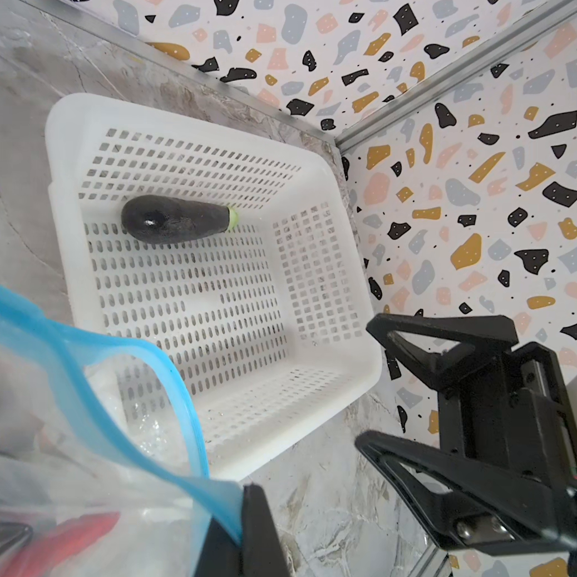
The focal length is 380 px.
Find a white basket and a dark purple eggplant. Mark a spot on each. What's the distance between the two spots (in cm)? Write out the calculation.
White basket: pixel (249, 301), depth ≈ 47.4 cm
Dark purple eggplant: pixel (160, 220), depth ≈ 34.7 cm
Gap across the image ≈ 11.2 cm
Depth gap = 47.4 − 34.7 = 12.7 cm
Straight-line distance = √(gap across the image² + depth gap²) = √(11.2² + 12.7²) = 16.9 cm
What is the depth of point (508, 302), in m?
0.630
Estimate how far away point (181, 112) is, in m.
0.458
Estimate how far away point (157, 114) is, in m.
0.285
